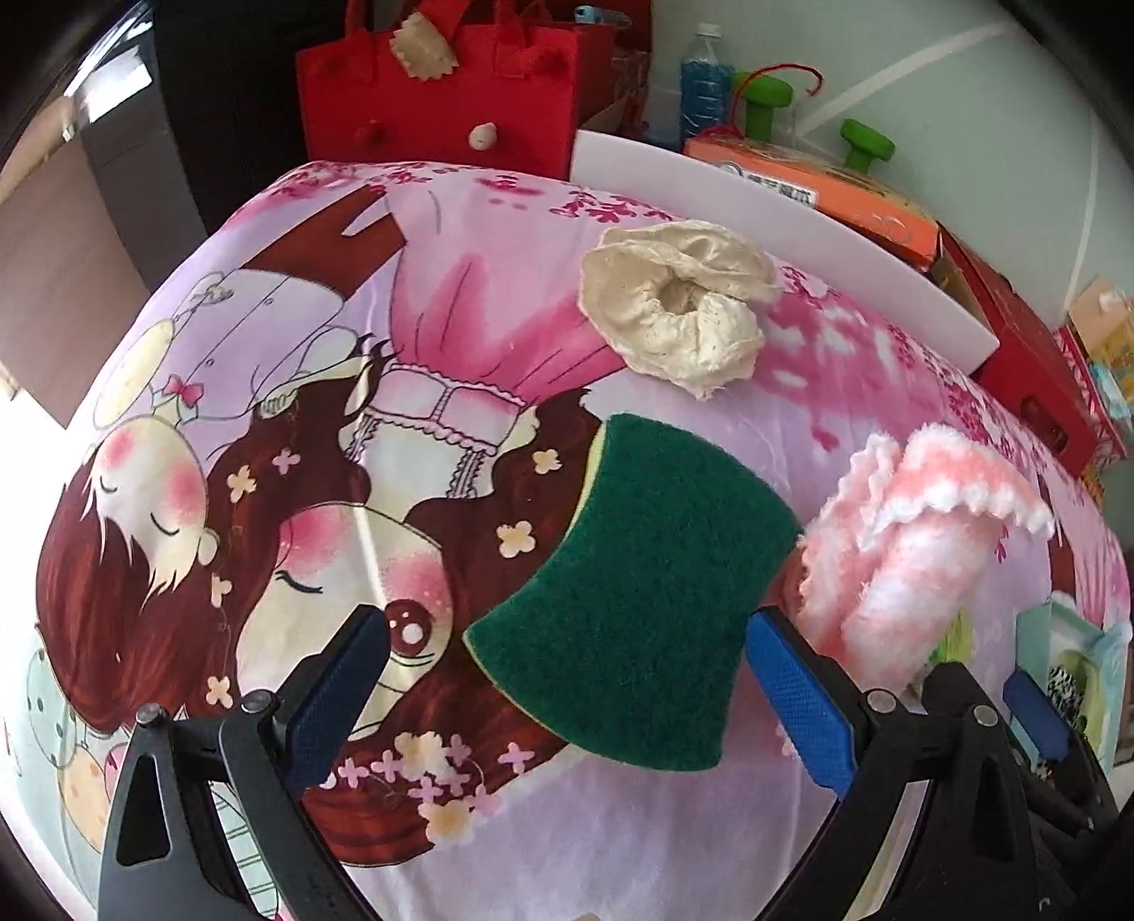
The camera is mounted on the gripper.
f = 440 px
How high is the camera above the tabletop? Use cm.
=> 13.6
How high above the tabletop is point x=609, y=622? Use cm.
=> 2.9
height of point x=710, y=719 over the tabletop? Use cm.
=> 3.0
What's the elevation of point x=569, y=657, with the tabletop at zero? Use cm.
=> 2.9
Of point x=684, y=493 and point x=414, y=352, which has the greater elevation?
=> point x=684, y=493
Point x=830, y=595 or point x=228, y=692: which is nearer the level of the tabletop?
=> point x=228, y=692
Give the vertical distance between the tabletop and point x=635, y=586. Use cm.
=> 2.9
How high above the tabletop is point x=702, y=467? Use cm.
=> 2.9
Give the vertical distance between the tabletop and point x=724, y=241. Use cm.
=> 4.5
